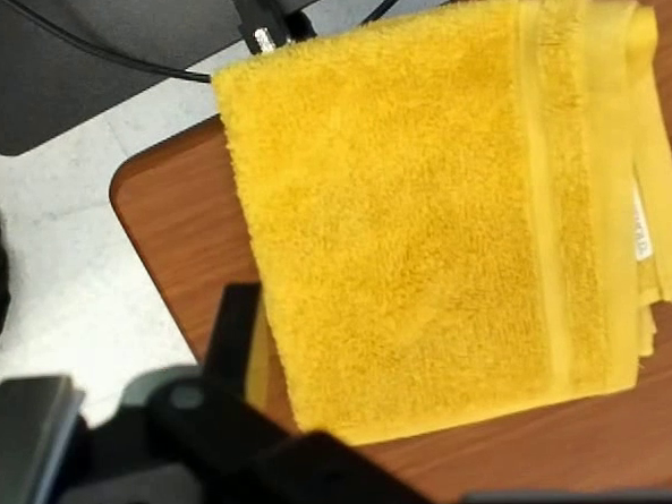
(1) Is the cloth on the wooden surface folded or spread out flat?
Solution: folded
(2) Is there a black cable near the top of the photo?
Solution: Yes, a black cable runs along near the top left.
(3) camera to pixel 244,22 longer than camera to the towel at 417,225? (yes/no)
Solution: yes
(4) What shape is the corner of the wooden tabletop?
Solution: The corner of the tabletop is rounded.
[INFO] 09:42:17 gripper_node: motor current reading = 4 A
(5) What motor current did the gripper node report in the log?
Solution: The gripper node reported a motor current of 4 A.
